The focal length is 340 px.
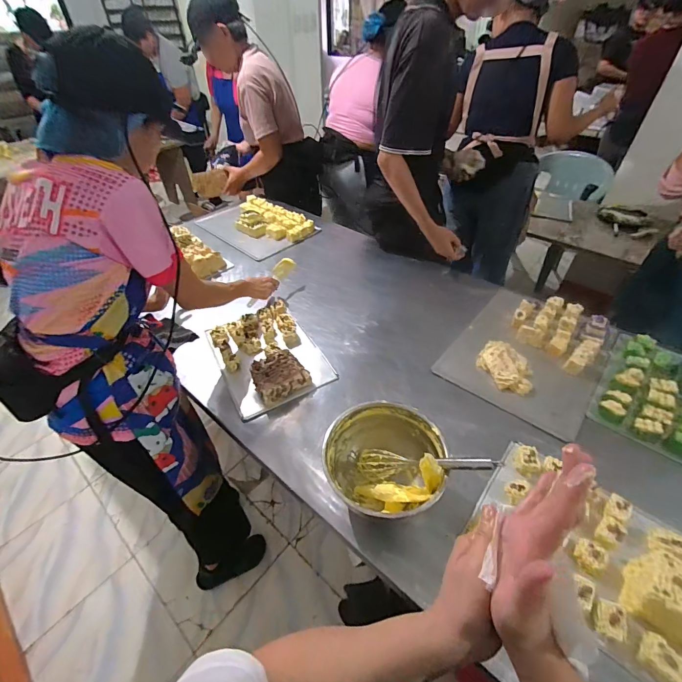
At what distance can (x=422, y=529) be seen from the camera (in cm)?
62.6

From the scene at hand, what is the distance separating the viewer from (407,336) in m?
0.975

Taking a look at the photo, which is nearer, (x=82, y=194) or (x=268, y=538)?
(x=82, y=194)

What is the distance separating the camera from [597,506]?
0.608 m

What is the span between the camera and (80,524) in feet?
4.568

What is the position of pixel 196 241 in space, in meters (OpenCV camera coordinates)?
(-0.547, -0.376, 1.309)

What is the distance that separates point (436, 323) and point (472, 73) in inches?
43.56

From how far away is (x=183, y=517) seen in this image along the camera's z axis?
37.16 inches

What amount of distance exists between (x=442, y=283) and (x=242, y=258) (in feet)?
2.417

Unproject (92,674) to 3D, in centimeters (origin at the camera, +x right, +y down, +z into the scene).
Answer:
(-81.1, 108.7, 112.5)

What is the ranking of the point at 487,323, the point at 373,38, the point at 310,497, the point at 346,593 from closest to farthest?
the point at 310,497, the point at 487,323, the point at 346,593, the point at 373,38

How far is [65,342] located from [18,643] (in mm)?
1232

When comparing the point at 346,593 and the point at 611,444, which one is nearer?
the point at 611,444

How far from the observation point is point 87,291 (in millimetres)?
601

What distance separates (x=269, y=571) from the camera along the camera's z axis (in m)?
1.245

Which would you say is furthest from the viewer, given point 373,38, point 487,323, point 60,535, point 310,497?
point 373,38

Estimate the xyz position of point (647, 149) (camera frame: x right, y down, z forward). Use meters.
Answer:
(1.609, -1.005, 1.814)

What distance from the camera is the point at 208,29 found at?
1.324 metres

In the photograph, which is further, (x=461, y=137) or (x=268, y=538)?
(x=461, y=137)

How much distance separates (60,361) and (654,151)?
2.630m

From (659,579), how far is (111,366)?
37.28 inches

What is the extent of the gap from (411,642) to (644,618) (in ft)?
1.469

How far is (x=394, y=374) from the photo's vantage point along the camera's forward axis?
868 millimetres
